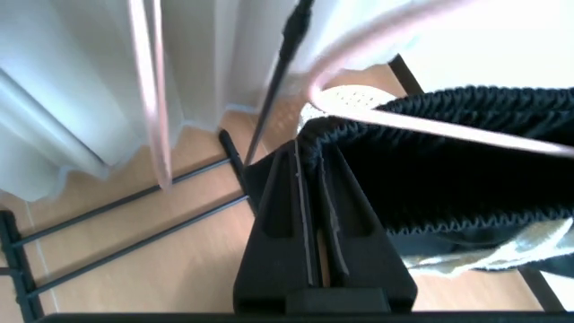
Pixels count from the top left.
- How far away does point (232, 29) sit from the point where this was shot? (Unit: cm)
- about 86.8 centimeters
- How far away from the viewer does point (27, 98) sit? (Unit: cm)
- about 65.4 centimeters
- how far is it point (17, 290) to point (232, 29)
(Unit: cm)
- about 105.9 centimeters
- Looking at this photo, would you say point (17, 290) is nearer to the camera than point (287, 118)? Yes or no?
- yes
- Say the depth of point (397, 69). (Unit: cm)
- about 158.9 centimeters
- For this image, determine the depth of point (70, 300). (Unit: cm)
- about 95.1 centimeters
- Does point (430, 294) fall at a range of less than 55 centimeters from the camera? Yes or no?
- no
